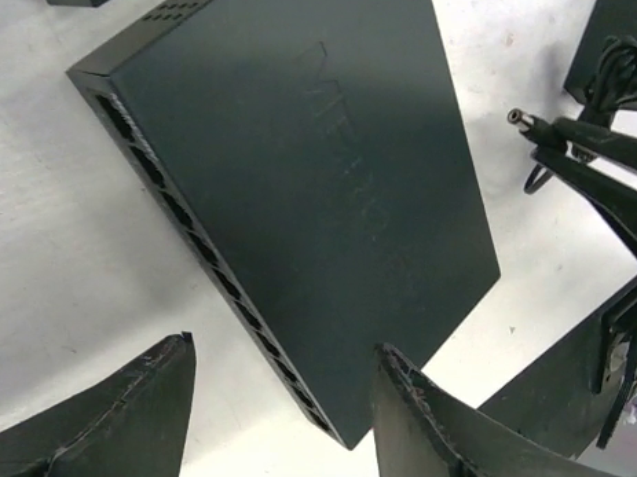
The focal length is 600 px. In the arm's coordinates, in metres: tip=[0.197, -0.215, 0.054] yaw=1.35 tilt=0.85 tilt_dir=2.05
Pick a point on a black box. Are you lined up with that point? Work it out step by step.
Black box: at (271, 96)
Where the gripper would land, going straight down: (181, 294)
Error right in the image ≈ 0.015 m
Error up in the image ≈ 0.059 m
Image right, in the arm's axes = (cos(yaw), sin(yaw)) = (cos(1.35), sin(1.35)) = (0.219, 0.976)
Image up, in the arm's axes = (-sin(yaw), cos(yaw)) = (-0.976, 0.219)
Move = error right × image right + error up × image up = 0.015 × (0.219, 0.976) + 0.059 × (-0.976, 0.219) = (-0.054, 0.028) m
Goal = tip + move = (0.197, -0.215) + (-0.054, 0.028) = (0.143, -0.187) m
Length of the move = √((-0.054)² + 0.028²) = 0.061 m
Lined up (within 0.02 m)? 0.061 ≥ 0.02, so no
